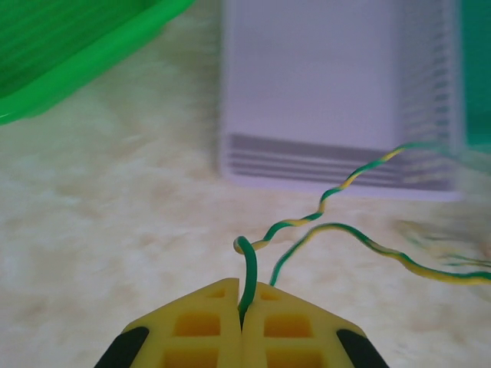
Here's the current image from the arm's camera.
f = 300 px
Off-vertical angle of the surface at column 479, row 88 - 17 deg
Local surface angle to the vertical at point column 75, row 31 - 89 deg
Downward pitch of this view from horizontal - 74 deg
